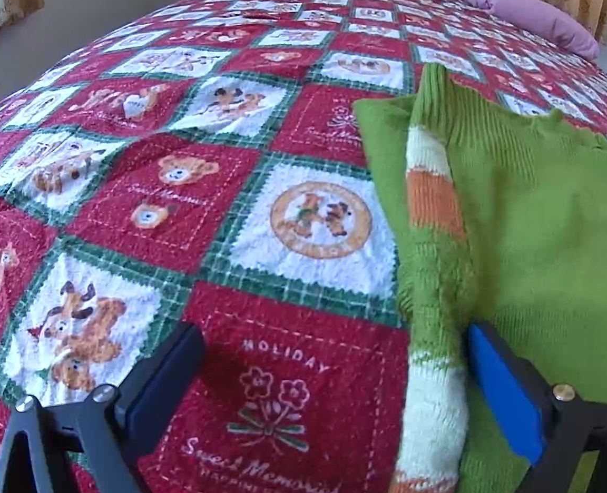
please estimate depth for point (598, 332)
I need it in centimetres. 9.5
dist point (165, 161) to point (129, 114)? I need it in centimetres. 8.4
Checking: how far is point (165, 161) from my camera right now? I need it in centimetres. 18.0
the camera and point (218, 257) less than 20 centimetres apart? yes
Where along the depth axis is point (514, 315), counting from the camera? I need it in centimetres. 10.7
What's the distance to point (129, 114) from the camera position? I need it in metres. 0.215
